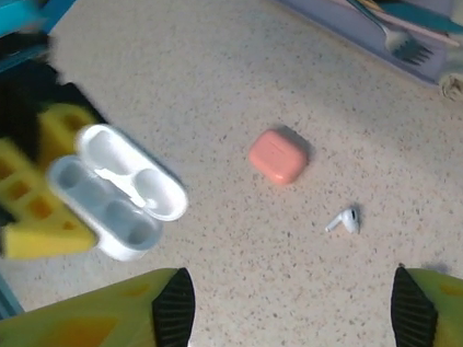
A person stands in front of the camera, facing it. Which of their hands, right or left, is nearer to the fork @ 401,44?
Left.
Would a small pan to the left move the fork @ 401,44 closer to the edge of the picture?
Yes.
